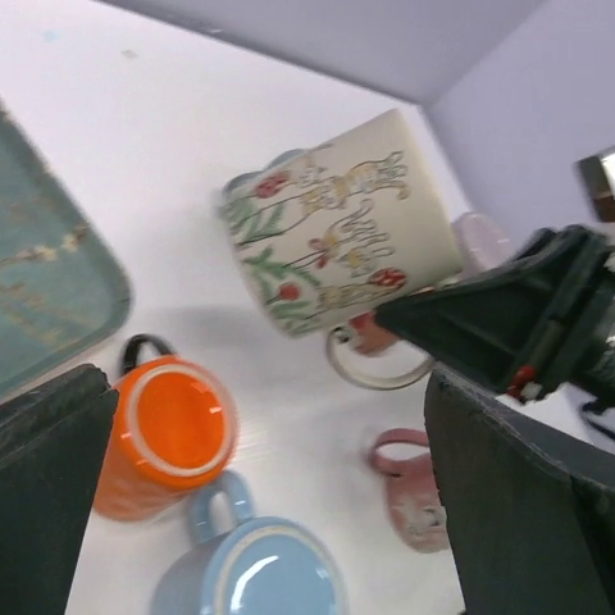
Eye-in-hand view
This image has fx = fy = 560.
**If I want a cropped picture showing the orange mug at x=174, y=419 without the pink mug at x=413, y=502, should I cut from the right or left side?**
Right

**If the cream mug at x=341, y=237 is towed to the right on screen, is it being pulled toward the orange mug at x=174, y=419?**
No

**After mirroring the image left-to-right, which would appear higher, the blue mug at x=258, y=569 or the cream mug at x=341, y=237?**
The cream mug

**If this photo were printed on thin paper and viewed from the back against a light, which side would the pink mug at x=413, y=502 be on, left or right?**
Left

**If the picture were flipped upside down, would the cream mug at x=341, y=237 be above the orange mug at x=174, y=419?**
No

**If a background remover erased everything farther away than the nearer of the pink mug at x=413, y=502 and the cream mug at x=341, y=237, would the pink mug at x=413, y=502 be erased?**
Yes

